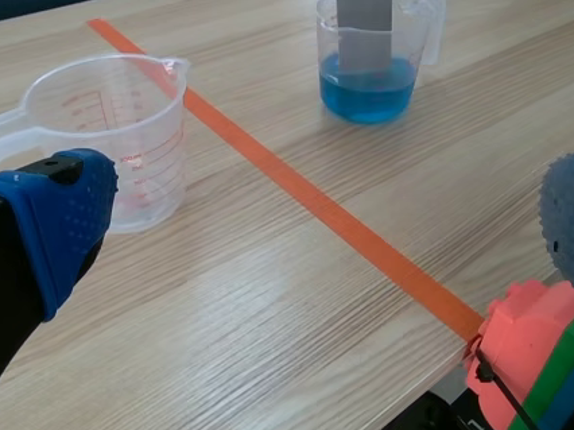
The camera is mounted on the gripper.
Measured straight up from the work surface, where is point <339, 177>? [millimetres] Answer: It's 0 millimeters up.
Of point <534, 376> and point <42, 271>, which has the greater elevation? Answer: It's point <42, 271>.
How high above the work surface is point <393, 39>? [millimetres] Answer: It's 76 millimeters up.
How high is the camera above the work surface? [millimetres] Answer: It's 233 millimeters up.
